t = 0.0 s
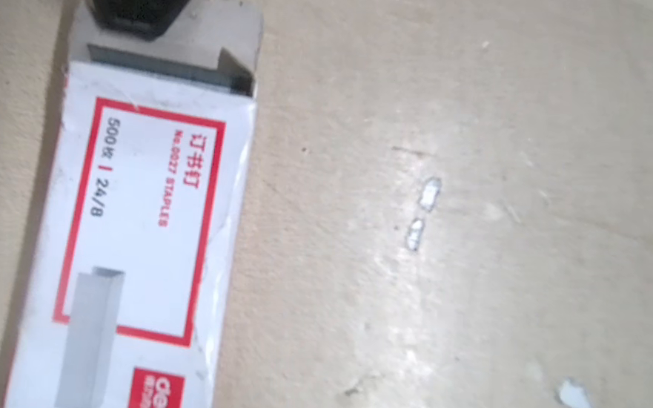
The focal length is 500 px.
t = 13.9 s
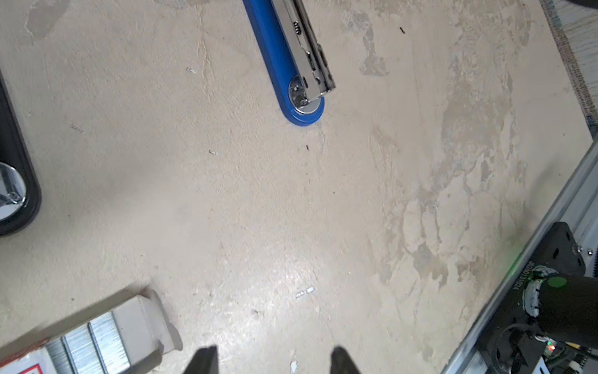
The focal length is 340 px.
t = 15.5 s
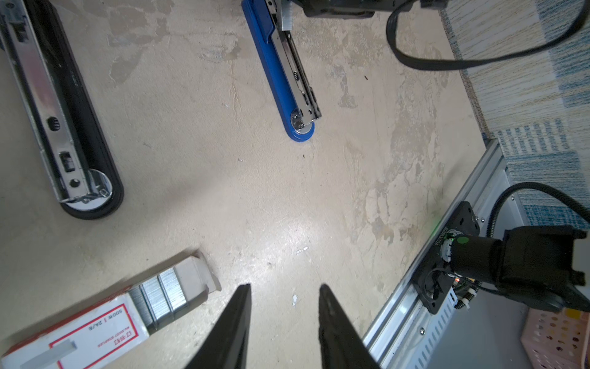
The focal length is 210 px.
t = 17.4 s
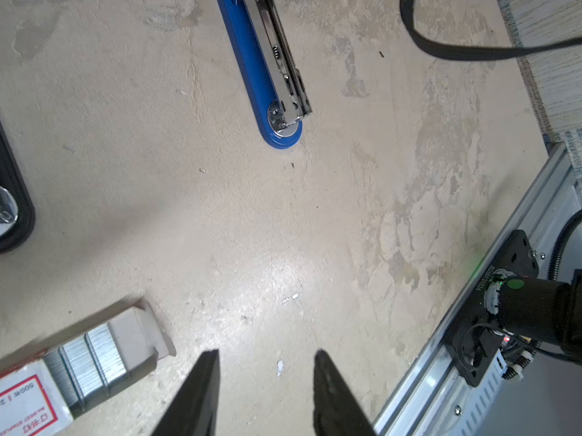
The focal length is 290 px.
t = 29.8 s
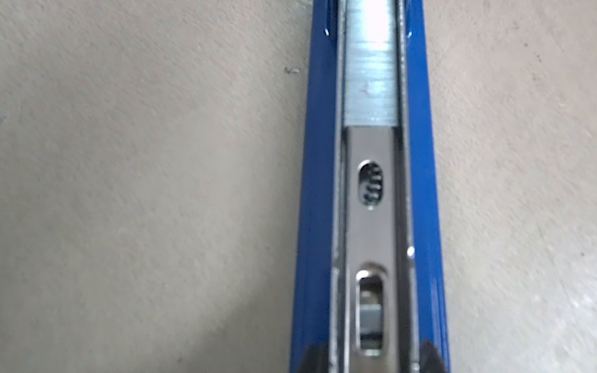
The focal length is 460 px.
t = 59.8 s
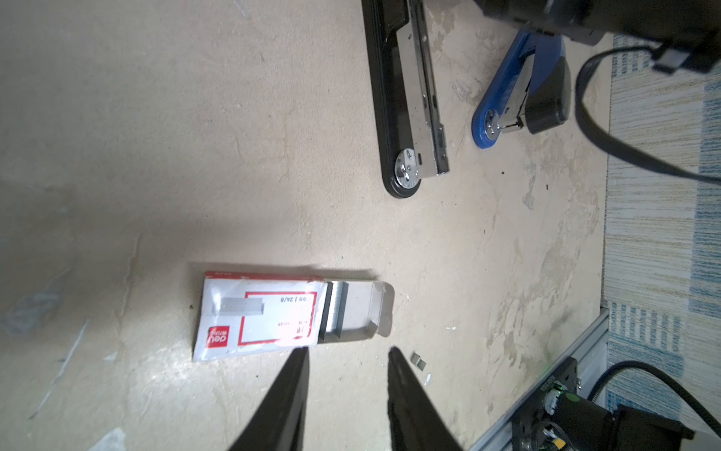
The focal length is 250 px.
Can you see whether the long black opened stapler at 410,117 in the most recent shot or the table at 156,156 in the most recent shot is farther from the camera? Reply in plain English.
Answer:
My answer is the long black opened stapler.
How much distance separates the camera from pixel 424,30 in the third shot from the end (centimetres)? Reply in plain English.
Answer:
That's 33.2 cm.
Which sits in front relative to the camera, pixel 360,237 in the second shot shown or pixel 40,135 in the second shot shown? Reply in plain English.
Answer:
Pixel 40,135 in the second shot shown is closer to the camera.
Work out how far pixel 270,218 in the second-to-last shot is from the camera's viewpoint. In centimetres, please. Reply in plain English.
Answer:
I'd say 12.8 cm.
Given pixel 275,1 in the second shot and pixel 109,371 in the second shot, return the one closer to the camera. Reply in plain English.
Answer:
The nearer one is pixel 109,371 in the second shot.
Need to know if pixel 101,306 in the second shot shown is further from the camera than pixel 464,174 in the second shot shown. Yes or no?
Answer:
No.
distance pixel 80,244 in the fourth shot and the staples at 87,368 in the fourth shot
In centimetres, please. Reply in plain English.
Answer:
~6.8 cm
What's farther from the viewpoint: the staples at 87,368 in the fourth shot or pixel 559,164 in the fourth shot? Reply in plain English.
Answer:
Pixel 559,164 in the fourth shot is more distant.
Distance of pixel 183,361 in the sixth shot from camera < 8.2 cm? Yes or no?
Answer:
No.
